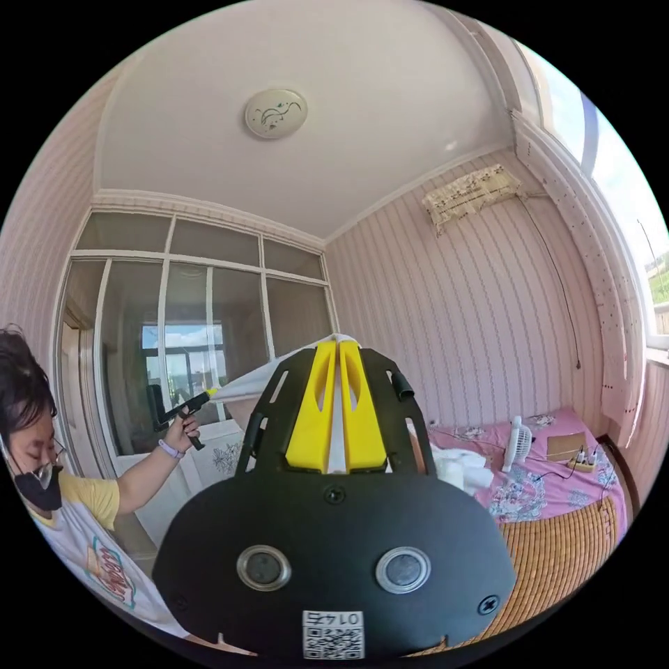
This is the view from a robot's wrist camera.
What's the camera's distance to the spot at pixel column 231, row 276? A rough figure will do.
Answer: 1.7m or so.
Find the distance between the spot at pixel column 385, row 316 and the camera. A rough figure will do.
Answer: Depth: 1.9m.
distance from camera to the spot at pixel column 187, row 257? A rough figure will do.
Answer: I'd say 1.4m.
